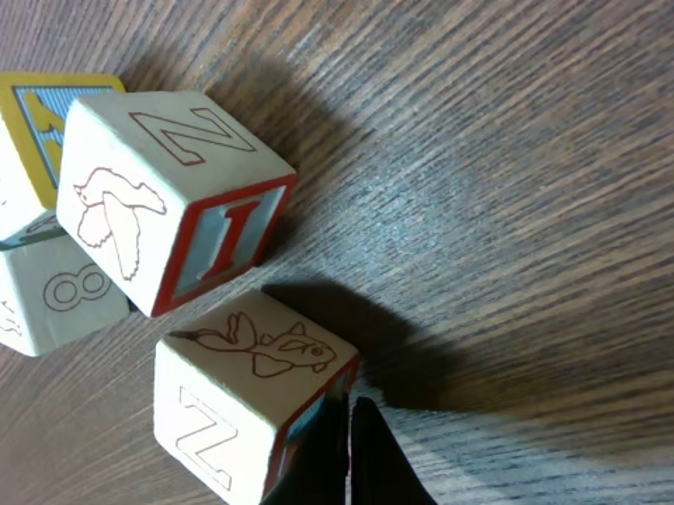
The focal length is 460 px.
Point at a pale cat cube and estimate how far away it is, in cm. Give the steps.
Pixel: (252, 365)
Edge pixels: (181, 460), (295, 313)
Apparent span = sqrt((295 - 181)**2 + (460 - 313)**2) = 186 px
Real span ~ 3.7 cm
Depth = focal length * real span / apparent span = 460 * 3.7 / 186 = 9.2 cm
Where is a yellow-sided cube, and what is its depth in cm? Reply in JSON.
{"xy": [6, 125], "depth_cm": 9.0}
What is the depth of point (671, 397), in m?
0.070
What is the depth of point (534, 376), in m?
0.081
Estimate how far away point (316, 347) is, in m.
0.094
